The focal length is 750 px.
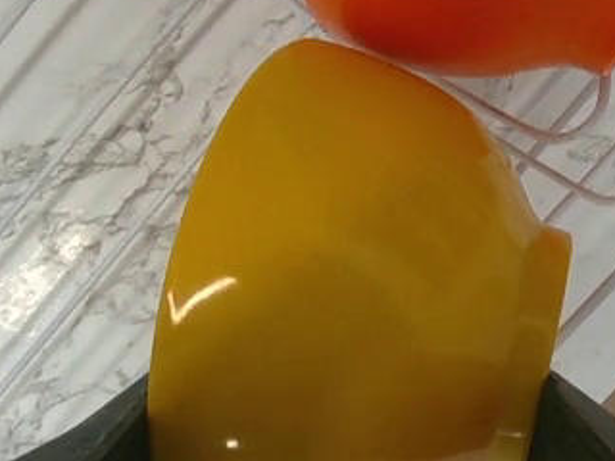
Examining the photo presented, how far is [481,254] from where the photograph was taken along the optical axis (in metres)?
0.122

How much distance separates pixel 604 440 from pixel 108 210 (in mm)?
185

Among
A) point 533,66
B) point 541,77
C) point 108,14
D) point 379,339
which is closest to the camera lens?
point 379,339

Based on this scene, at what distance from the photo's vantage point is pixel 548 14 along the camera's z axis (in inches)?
5.65

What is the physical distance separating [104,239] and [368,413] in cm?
15.7

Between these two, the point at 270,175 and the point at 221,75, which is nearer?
the point at 270,175

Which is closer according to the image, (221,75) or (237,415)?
(237,415)

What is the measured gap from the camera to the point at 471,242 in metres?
0.122

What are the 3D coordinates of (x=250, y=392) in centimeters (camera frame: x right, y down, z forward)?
(-0.9, 2.5, 11.4)

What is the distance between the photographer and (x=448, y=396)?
0.117 m

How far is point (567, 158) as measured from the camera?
0.899 feet

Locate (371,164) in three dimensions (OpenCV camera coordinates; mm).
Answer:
(10, -11, 122)

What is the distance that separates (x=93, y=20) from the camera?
0.229 m

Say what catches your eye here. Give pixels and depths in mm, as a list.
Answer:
- shiny yellow-orange bowl (337,298): 114 mm

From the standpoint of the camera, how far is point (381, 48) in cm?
16.1

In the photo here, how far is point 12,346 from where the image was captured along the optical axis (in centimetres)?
25.4

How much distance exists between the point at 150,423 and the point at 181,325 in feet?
0.056

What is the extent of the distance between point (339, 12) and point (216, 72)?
0.299ft
